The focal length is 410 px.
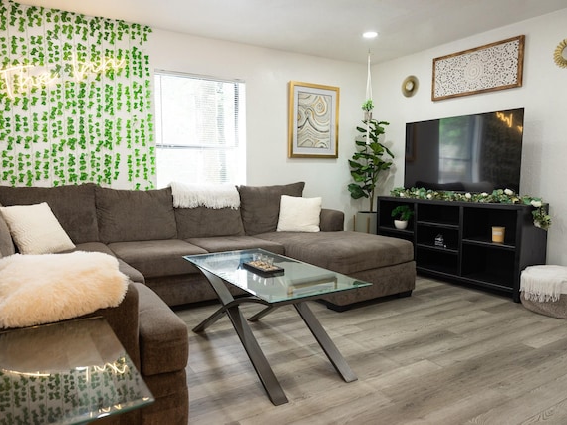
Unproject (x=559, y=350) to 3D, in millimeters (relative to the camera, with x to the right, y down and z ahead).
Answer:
(1665, 837, 2556)

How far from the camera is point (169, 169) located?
4.17m

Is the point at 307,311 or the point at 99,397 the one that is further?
the point at 307,311

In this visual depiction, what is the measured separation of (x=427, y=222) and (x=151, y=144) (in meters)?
2.86

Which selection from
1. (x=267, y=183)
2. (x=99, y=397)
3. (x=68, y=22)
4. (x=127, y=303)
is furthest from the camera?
(x=267, y=183)

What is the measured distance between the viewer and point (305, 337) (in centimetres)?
269

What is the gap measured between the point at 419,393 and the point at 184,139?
321 cm

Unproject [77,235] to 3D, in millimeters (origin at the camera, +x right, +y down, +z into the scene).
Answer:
(-1687, 187, 3329)

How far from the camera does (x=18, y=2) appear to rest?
129 inches

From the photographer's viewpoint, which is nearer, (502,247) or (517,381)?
(517,381)

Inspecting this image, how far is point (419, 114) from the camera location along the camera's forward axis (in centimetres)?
483

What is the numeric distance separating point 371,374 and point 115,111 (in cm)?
313

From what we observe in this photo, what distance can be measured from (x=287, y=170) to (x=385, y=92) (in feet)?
5.37

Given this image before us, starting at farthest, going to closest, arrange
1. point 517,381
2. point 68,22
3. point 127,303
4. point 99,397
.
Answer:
point 68,22, point 517,381, point 127,303, point 99,397

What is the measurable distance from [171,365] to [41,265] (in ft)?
1.98

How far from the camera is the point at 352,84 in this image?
5.26 m

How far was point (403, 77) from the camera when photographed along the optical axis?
4983 mm

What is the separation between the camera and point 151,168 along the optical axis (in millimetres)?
3999

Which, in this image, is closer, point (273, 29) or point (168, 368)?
point (168, 368)

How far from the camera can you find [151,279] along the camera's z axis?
3.08 meters

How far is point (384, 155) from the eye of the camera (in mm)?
5299

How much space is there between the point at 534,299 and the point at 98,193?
11.9 ft

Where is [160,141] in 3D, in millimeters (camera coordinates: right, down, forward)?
(-1222, -705, 4083)
